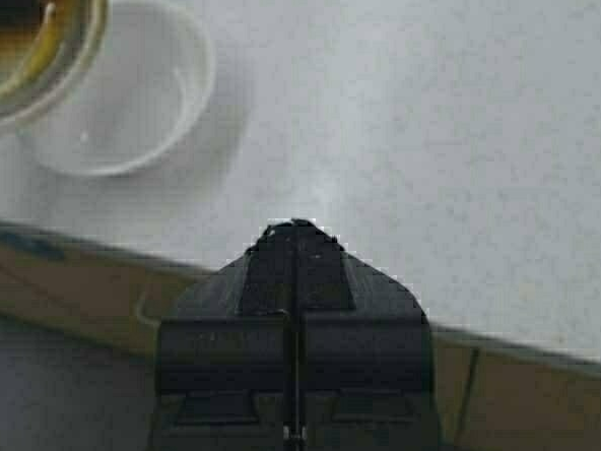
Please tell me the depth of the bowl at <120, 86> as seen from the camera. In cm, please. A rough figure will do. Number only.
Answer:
48
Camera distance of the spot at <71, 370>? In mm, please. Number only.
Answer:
1327
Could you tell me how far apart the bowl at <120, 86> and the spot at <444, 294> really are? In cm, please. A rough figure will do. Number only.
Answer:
28
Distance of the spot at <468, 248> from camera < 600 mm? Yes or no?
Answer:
Yes
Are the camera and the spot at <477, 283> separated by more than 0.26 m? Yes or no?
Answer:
Yes
